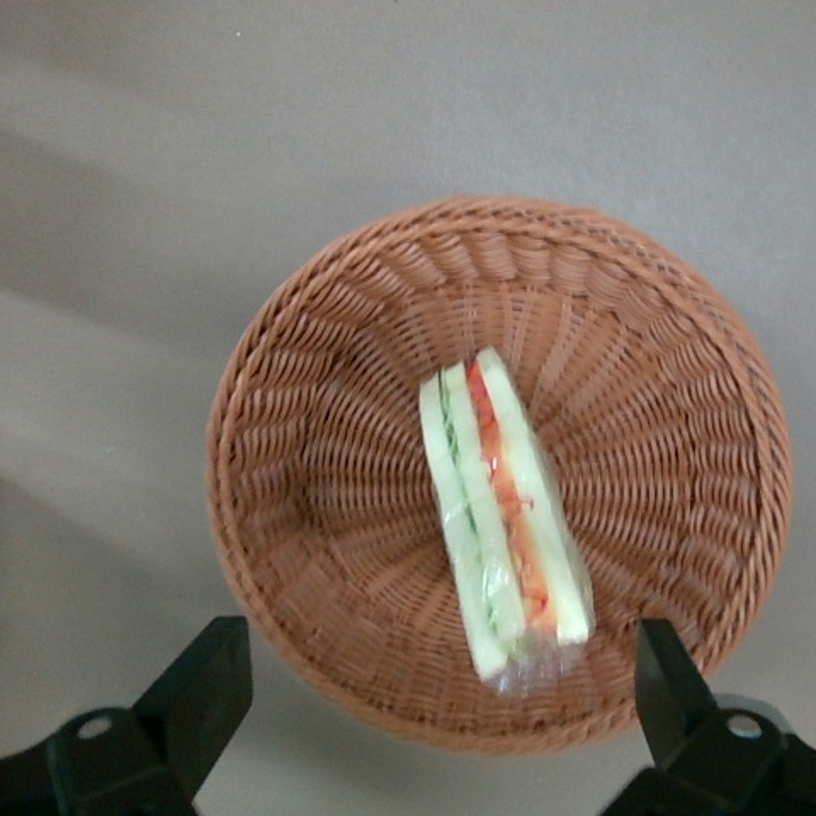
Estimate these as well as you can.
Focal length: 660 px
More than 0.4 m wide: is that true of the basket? No
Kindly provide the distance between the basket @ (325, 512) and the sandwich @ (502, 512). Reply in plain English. 0.136 m or so.
